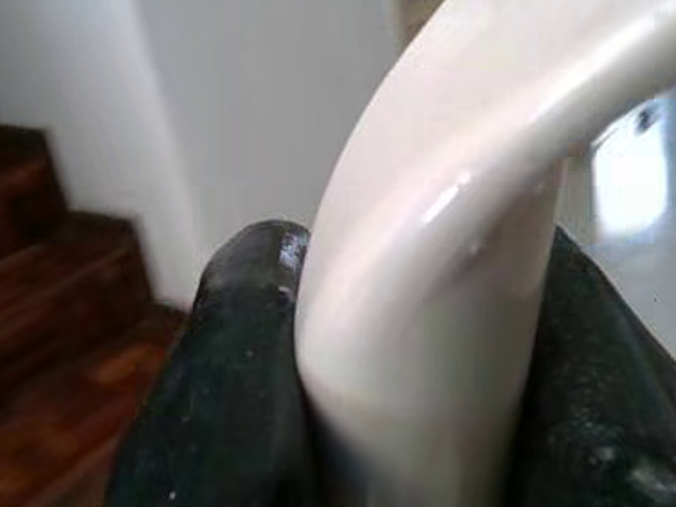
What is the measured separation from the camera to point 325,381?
0.202ft

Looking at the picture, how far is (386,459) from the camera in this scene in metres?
0.06

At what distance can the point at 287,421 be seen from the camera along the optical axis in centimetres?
5.8

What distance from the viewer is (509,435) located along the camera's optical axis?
0.214 ft

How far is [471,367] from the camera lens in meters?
0.06

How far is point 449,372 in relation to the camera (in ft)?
0.19

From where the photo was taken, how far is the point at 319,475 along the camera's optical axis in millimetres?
66

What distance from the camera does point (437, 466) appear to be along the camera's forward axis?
0.07 meters

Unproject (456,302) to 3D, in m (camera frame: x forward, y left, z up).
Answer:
(0.056, -0.009, -0.004)

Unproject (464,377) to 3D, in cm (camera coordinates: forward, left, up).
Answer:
(6.0, -1.0, -1.0)

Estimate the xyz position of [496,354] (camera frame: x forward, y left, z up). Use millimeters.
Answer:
(60, -13, -8)

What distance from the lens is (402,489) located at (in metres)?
0.07
